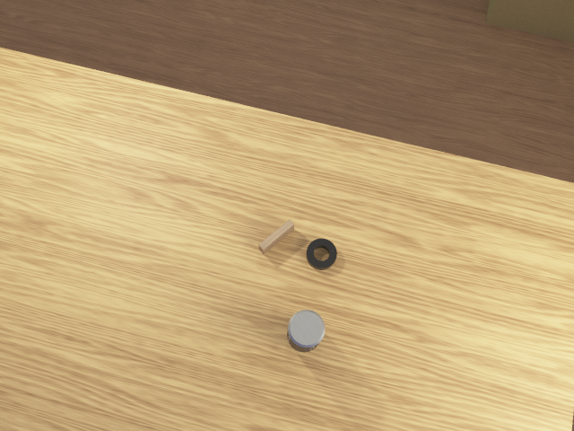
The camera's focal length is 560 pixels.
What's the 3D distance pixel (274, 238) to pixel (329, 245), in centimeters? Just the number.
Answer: 11
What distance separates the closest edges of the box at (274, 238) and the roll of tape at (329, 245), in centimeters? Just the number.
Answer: 5
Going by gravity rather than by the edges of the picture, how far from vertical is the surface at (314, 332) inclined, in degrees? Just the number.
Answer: 90
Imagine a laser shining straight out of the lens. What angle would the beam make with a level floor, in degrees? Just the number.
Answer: 72
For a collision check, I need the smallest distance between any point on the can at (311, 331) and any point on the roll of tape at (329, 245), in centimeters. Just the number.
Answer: 10
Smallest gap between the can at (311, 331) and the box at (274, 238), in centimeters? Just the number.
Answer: 15
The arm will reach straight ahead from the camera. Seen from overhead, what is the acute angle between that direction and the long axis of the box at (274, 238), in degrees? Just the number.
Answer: 47
